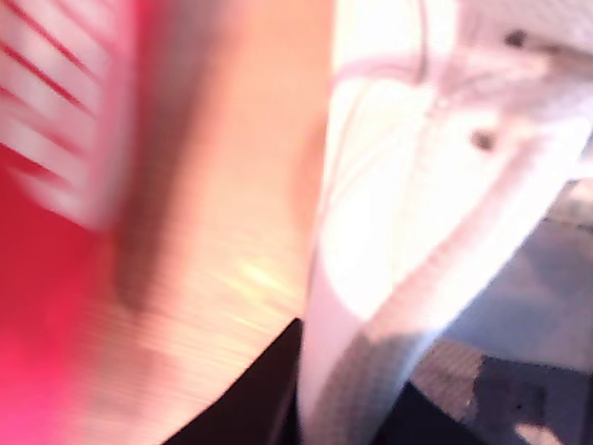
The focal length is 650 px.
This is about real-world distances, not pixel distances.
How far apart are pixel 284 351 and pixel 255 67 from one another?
11.7 centimetres

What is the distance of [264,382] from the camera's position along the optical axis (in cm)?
10.2

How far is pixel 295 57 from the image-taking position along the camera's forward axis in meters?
0.20

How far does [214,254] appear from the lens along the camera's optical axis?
0.710ft

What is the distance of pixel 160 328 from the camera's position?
0.23 meters

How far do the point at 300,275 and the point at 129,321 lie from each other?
64mm

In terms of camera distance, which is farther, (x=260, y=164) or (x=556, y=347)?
(x=260, y=164)

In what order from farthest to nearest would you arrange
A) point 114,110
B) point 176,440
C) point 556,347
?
point 114,110 → point 556,347 → point 176,440

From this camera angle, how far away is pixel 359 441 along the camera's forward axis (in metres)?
0.10

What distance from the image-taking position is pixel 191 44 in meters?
0.21

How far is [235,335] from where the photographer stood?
0.22 metres

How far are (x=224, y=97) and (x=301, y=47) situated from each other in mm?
30

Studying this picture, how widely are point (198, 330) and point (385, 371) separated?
13.9 centimetres

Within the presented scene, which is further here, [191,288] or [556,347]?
[191,288]

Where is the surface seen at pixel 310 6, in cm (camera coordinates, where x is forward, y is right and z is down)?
(19.9, 0.4, -6.7)

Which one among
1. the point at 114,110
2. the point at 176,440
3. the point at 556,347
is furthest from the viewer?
the point at 114,110

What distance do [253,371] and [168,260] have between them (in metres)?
0.12

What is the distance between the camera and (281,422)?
0.09 m

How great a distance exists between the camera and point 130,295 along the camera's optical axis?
226mm

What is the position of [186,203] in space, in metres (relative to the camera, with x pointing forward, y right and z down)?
(0.217, -0.037, -0.006)

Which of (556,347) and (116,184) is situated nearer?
(556,347)

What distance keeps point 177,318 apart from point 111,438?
5.1cm

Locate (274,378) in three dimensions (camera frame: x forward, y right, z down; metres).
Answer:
(0.104, -0.003, 0.025)
